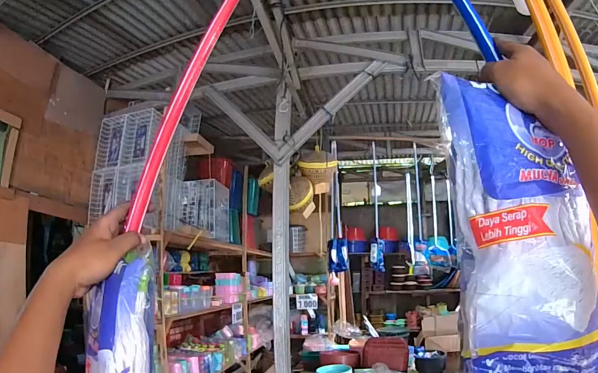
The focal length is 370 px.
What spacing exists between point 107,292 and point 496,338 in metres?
0.38

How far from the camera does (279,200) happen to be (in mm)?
2037

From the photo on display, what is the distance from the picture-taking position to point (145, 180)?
42.8cm

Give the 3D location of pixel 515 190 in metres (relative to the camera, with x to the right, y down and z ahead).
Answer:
(0.173, -0.002, 0.256)

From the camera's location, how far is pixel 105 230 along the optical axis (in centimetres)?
38.7

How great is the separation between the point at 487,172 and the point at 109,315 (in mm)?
390

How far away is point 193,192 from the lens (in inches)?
110.80

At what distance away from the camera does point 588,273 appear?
21.3cm

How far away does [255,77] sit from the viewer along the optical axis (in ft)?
8.48

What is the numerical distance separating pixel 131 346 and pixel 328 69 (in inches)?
76.01

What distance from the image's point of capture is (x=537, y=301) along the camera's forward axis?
8.72 inches

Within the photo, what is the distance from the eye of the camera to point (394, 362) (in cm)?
267.6

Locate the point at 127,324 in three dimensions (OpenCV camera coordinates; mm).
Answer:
(-185, 138, 335)

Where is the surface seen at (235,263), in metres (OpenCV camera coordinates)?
(-0.732, 0.867, 4.066)

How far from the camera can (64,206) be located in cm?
221.3
